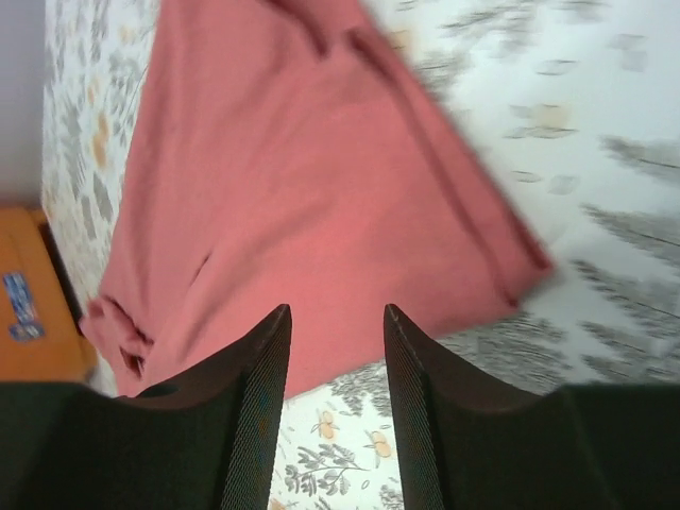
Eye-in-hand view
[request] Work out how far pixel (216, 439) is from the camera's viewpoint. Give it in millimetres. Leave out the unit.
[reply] 62
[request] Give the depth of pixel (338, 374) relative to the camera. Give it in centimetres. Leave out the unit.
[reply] 24.1
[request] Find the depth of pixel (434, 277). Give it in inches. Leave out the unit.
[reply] 7.0
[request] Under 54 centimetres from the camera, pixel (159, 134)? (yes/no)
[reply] yes
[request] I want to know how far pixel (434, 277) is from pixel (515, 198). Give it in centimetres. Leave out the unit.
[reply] 4.9
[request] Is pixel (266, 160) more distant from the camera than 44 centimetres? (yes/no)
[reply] no
